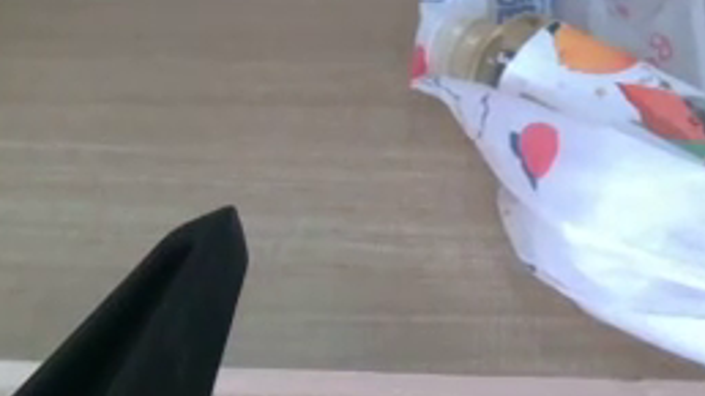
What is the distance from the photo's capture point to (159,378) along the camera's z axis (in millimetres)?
104

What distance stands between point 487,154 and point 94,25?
0.910ft

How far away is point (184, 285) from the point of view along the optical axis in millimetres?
113

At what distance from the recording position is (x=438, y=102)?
509mm

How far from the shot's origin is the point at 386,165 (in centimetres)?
48.5

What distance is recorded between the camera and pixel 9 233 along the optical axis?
48.5cm

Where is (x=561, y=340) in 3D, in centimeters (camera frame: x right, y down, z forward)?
(9.9, 6.7, 40.7)

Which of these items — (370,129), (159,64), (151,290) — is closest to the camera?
(151,290)

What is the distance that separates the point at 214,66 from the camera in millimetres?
544

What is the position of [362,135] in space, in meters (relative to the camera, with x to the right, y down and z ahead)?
(0.008, -0.033, 0.499)

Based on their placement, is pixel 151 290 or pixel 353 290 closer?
pixel 151 290

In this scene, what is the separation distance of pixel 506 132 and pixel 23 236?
9.88 inches

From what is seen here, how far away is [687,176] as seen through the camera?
1.110 feet

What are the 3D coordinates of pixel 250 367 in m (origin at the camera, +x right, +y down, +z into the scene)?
(-0.044, 0.078, 0.418)

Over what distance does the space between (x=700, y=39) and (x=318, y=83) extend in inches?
8.72

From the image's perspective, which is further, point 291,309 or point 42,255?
point 42,255

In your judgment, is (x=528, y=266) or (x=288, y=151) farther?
(x=288, y=151)

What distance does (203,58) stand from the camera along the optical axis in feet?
1.805

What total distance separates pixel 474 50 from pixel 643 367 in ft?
0.605

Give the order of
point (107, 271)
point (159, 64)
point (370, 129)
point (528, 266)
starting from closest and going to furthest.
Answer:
point (528, 266) → point (107, 271) → point (370, 129) → point (159, 64)

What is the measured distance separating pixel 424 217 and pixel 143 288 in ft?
1.158

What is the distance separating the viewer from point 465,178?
0.472 meters

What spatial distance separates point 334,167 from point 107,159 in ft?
0.398
